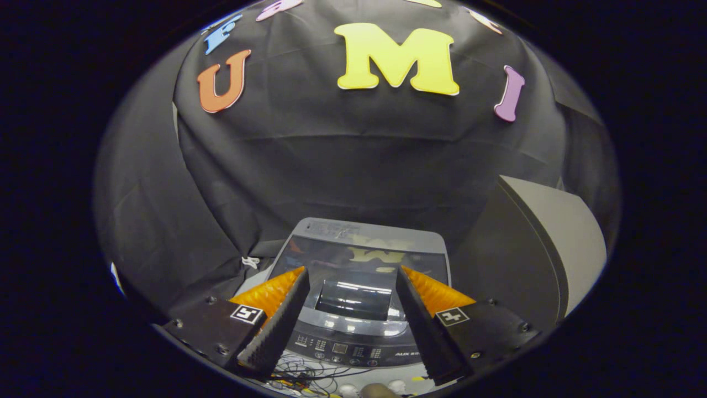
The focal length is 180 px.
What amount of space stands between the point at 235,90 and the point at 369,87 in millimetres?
481

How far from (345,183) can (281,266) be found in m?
0.416

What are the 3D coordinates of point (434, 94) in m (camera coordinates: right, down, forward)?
(0.227, -0.366, 0.402)

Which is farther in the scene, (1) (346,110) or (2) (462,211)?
(2) (462,211)

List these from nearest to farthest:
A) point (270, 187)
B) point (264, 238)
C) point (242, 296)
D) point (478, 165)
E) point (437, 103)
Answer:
point (242, 296), point (437, 103), point (478, 165), point (270, 187), point (264, 238)

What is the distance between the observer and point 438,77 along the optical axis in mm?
353

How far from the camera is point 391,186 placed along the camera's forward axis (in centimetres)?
64.1

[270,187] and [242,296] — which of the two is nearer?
[242,296]

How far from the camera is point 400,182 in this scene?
627mm

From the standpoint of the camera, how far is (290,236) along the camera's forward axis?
37.3 centimetres

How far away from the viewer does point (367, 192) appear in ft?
2.189

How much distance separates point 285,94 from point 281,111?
0.069 metres

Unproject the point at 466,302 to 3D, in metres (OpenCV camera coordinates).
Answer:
(0.070, 0.076, 0.080)

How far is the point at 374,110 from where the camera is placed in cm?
46.0

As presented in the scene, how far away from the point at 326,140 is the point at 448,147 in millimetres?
404

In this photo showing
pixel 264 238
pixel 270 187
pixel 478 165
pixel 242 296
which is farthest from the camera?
pixel 264 238

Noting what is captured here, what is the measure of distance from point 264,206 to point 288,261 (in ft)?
1.736

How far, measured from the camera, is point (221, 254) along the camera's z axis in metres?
0.814

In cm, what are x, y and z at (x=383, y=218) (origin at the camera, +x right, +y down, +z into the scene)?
(10.7, 8.4, 75.4)

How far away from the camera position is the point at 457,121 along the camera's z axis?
453 mm

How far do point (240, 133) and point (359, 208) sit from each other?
58.9cm

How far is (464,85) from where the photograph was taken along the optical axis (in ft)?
1.172

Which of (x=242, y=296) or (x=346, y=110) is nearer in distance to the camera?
(x=242, y=296)
